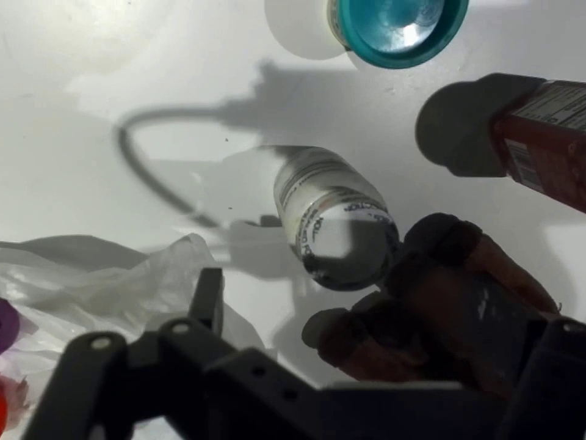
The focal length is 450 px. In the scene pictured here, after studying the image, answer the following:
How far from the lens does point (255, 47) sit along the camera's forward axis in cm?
22.5

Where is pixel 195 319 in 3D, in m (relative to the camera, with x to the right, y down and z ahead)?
(-0.027, 0.027, 0.120)

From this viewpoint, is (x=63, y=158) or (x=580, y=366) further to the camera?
(x=63, y=158)

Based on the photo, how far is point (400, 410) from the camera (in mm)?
91

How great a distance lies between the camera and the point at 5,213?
0.238 m

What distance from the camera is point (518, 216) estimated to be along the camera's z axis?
0.928 feet

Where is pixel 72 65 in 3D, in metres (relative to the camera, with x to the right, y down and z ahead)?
(-0.109, -0.077, 0.215)

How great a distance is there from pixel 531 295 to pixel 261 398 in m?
0.215

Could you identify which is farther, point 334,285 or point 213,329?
point 334,285

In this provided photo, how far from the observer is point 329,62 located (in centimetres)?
23.3

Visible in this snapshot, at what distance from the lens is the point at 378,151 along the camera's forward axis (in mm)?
255

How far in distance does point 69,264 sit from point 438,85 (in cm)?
23.0

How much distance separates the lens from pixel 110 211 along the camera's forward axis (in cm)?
24.6

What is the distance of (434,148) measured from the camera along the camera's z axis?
25.9cm

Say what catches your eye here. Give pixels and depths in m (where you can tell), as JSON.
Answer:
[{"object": "clear-capped bottle", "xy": [337, 226]}, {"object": "brown plush toy", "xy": [435, 293], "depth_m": 0.245}]

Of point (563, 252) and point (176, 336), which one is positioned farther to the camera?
point (563, 252)

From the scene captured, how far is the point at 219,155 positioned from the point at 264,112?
0.110 feet

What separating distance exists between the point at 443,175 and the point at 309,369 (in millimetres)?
154
